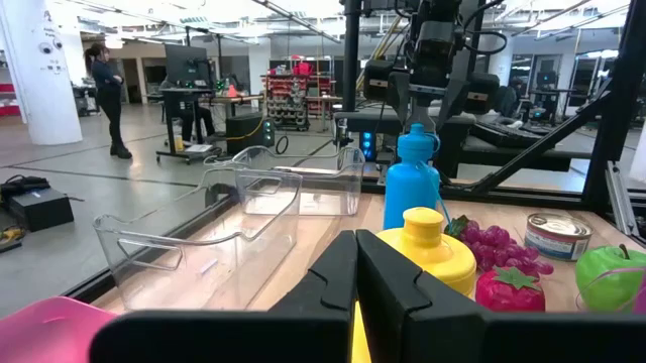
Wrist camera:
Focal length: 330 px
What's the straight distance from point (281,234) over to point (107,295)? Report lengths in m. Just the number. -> 0.22
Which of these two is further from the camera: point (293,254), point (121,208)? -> point (121,208)
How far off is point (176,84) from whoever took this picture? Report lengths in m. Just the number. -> 3.97
